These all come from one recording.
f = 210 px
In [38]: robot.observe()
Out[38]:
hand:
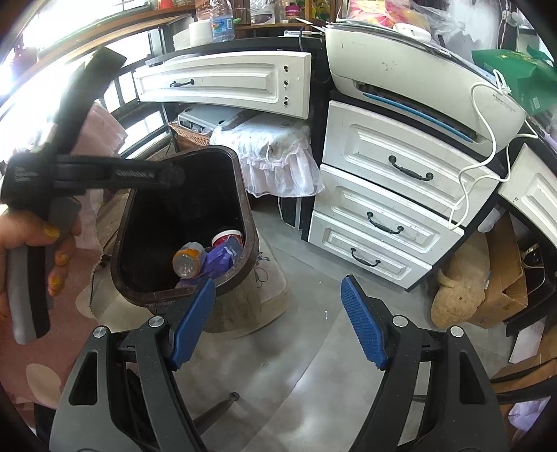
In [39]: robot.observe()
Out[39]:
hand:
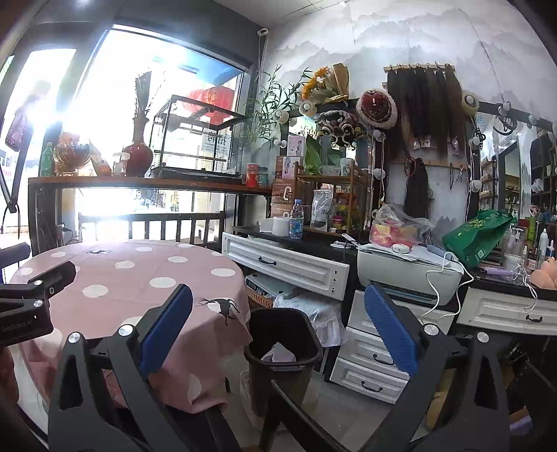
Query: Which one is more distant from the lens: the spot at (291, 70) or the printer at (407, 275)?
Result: the spot at (291, 70)
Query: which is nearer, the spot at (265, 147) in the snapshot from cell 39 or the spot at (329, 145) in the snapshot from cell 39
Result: the spot at (329, 145) in the snapshot from cell 39
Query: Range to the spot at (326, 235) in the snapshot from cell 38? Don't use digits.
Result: seven hundred thirteen millimetres
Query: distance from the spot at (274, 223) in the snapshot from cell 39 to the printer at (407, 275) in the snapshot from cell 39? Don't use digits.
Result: seven hundred one millimetres
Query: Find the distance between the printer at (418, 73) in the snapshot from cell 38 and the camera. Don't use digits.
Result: two hundred twenty-eight millimetres
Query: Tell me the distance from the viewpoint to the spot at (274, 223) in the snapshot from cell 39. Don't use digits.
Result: one thousand one hundred eighteen millimetres
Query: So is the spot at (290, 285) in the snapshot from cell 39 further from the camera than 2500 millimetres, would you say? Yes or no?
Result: no
